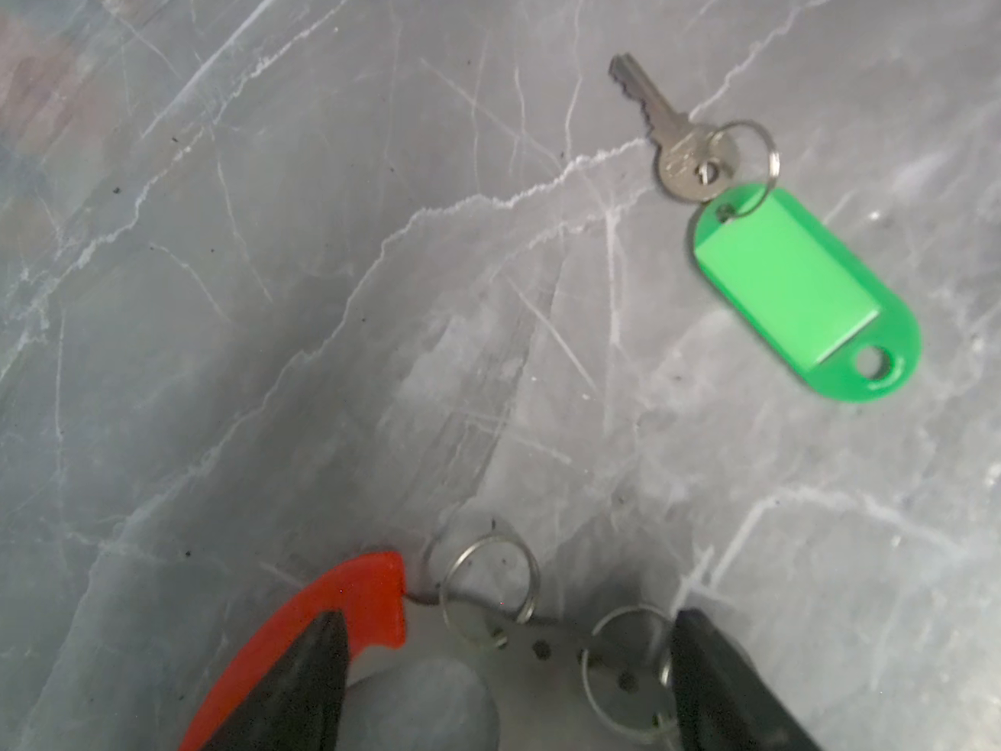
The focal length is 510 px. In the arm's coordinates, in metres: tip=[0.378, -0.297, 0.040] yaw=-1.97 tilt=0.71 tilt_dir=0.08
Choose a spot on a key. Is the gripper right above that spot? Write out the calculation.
Key: at (697, 163)
Where the gripper would land: (547, 604)
Error right in the picture ≈ 0.037 m
Error up in the picture ≈ 0.089 m
Picture right, in the arm's axes = (cos(yaw), sin(yaw)) = (cos(-1.97), sin(-1.97)) = (-0.389, -0.921)
Picture up, in the arm's axes = (-sin(yaw), cos(yaw)) = (0.921, -0.389)
Move = error right · picture right + error up · picture up = 0.037 · (-0.389, -0.921) + 0.089 · (0.921, -0.389) = (0.068, -0.069) m
Target = tip + move = (0.378, -0.297) + (0.068, -0.069) = (0.446, -0.366) m
Length of the move = √(0.068² + (-0.069)²) = 0.097 m
Lined up (within 0.02 m)? 0.097 ≥ 0.02, so no
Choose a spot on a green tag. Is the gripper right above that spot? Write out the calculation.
Green tag: at (794, 280)
Where the gripper would land: (547, 604)
Error right in the picture ≈ 0.054 m
Error up in the picture ≈ 0.064 m
Picture right, in the arm's axes = (cos(yaw), sin(yaw)) = (cos(-1.97), sin(-1.97)) = (-0.389, -0.921)
Picture up, in the arm's axes = (-sin(yaw), cos(yaw)) = (0.921, -0.389)
Move = error right · picture right + error up · picture up = 0.054 · (-0.389, -0.921) + 0.064 · (0.921, -0.389) = (0.038, -0.075) m
Target = tip + move = (0.378, -0.297) + (0.038, -0.075) = (0.416, -0.372) m
Length of the move = √(0.038² + (-0.075)²) = 0.084 m
Lined up (within 0.02 m)? 0.084 ≥ 0.02, so no
